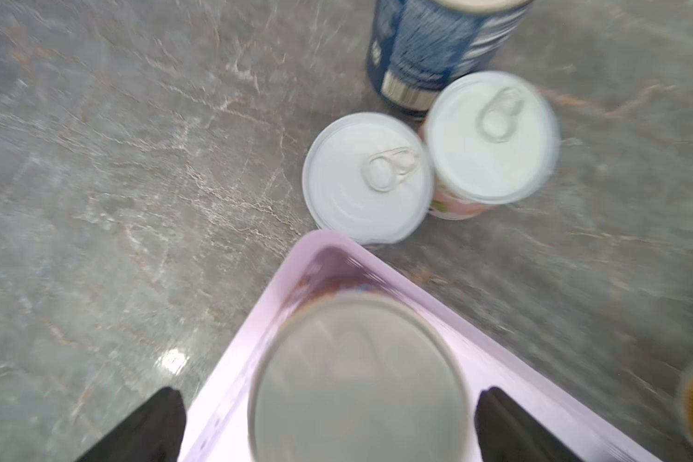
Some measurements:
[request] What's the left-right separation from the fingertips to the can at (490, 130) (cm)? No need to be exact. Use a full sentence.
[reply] Lining my fingers up with the can at (490, 130) takes a sideways move of 9 cm right.
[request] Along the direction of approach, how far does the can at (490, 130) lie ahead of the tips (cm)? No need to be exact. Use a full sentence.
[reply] Counting only the direction the gripper points, the can at (490, 130) is ahead of the jaw tips by 12 cm.
